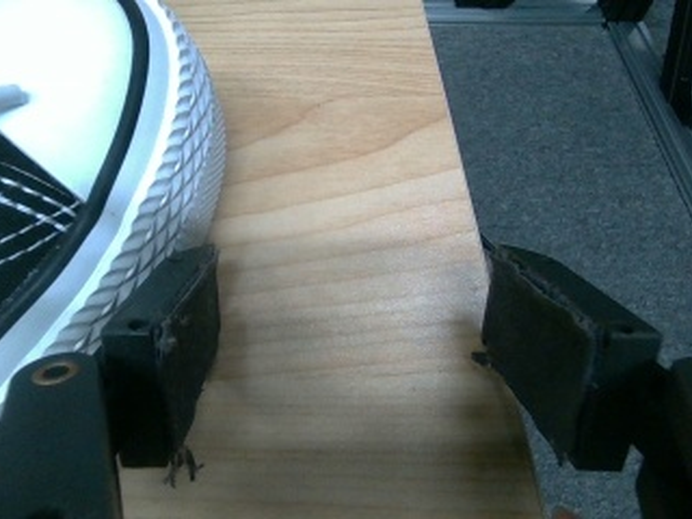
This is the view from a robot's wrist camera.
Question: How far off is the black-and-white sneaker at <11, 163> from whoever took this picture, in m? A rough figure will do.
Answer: 0.08 metres.

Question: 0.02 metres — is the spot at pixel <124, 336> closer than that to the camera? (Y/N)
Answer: N.

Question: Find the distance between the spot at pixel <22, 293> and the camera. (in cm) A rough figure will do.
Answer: 7 centimetres.

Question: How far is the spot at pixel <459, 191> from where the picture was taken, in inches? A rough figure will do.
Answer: 5 inches.

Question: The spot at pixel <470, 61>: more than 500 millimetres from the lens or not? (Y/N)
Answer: Y.

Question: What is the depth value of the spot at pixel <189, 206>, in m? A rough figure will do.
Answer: 0.09 metres.

